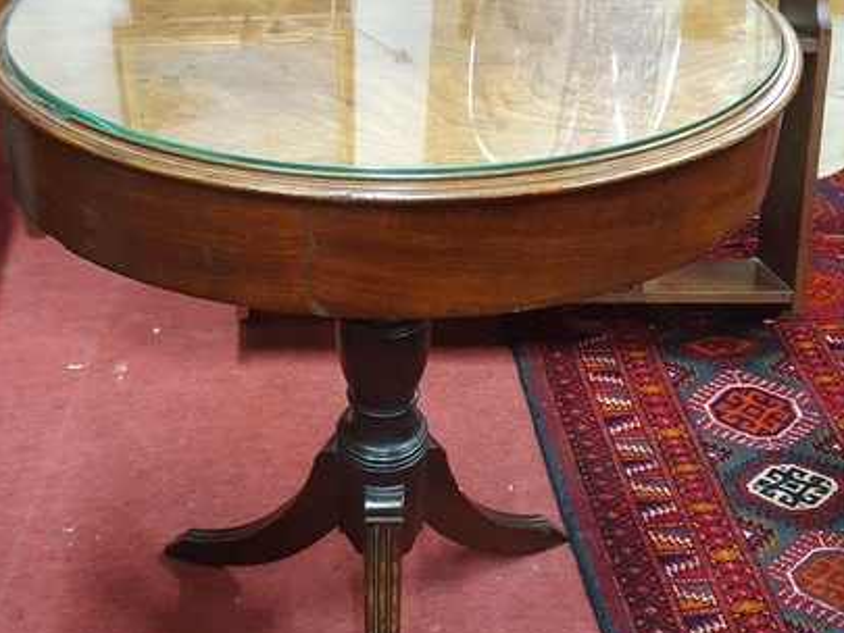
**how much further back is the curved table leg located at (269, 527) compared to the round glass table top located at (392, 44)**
0.36 meters.

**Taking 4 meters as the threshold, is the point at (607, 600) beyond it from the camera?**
Nope.

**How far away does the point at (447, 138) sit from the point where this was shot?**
1.31 meters.

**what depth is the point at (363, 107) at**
1.35 meters.

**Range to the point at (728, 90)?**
1.37 meters.

